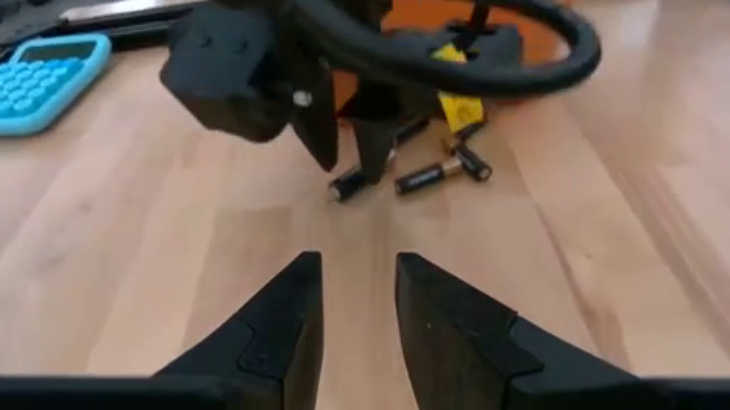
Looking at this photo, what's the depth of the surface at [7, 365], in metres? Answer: around 0.241 m
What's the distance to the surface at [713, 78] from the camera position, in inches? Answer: around 14.4 in
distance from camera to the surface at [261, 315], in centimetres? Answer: around 7.2 cm
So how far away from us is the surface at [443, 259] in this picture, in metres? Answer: around 0.266 m
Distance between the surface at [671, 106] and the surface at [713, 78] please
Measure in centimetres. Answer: around 5.0 cm
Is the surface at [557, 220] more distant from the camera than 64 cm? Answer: no
